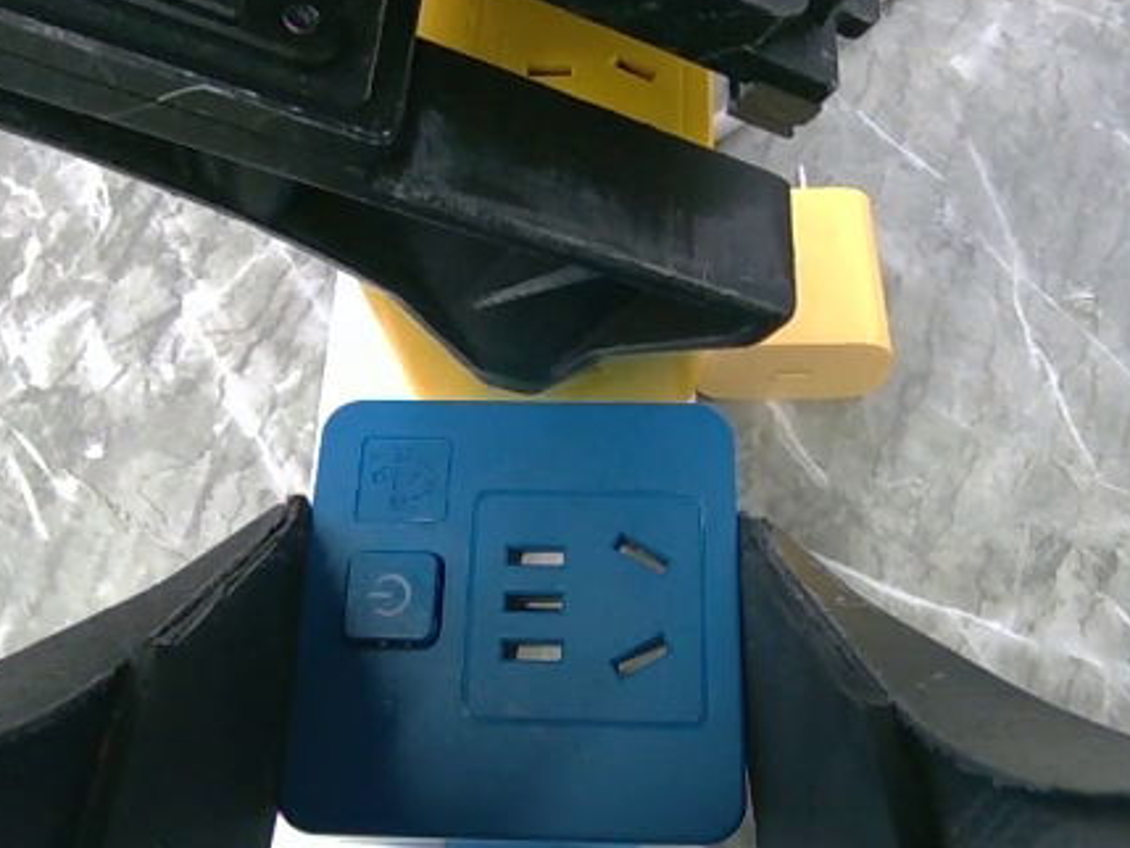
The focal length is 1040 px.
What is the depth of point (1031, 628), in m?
0.221
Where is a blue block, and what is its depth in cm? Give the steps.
Position in the image: (562, 707)
Edges: (512, 839), (522, 407)
Apparent span = sqrt((522 - 512)^2 + (839 - 407)^2) = 432 px
True span ≈ 5.6 cm
Distance = focal length * true span / apparent span = 1040 * 5.6 / 432 = 13.5 cm
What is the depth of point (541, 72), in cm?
17.2
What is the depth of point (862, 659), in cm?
9.1
